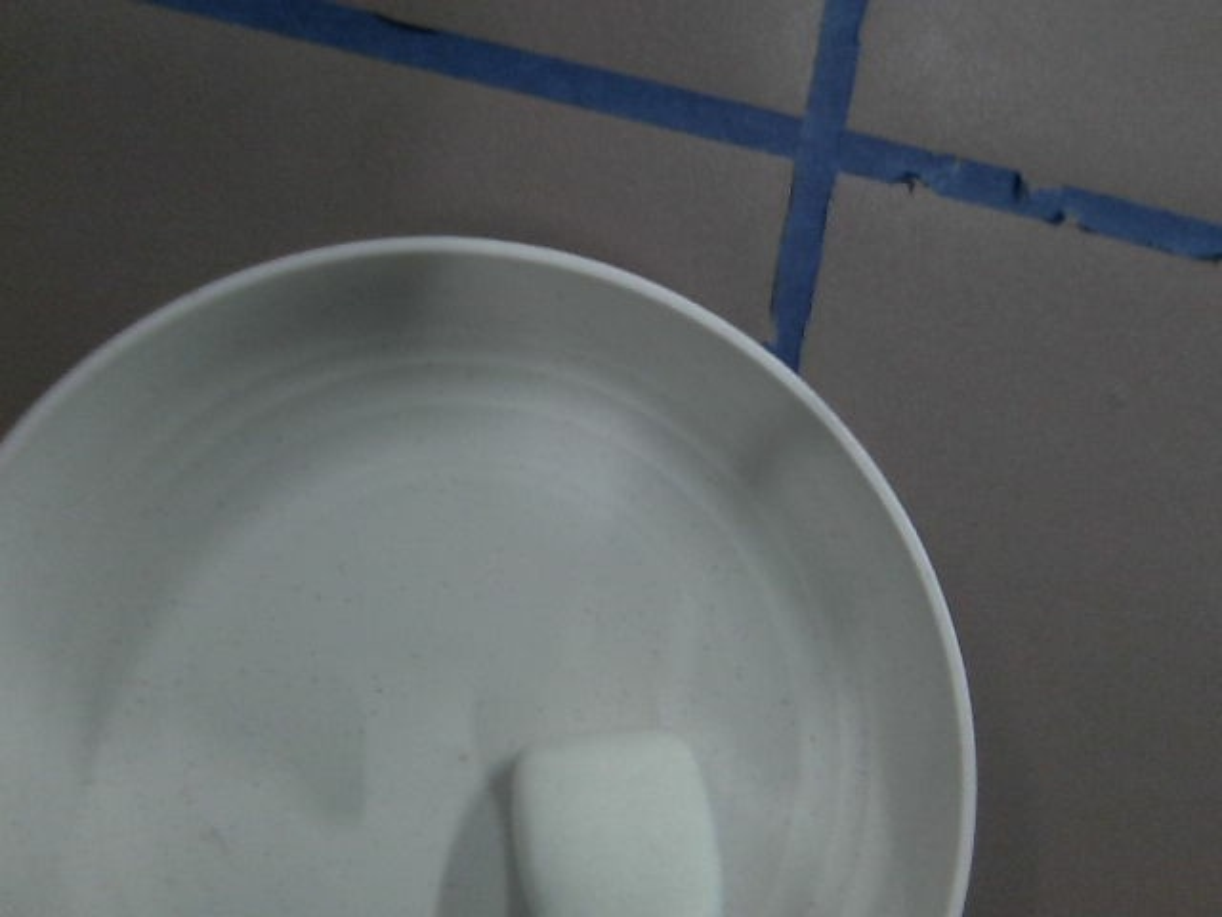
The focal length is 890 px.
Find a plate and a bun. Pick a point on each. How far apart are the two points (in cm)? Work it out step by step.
Plate: pixel (384, 554), depth ≈ 18.8 cm
Bun: pixel (611, 833), depth ≈ 18.3 cm
Gap in the image plane ≈ 7.4 cm
Depth gap = 18.8 − 18.3 = 0.5 cm
Straight-line distance = √(gap in the image plane² + depth gap²) = √(7.4² + 0.5²) = 7.4 cm
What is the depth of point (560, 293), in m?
0.177
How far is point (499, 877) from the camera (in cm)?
18.3
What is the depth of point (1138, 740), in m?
0.197
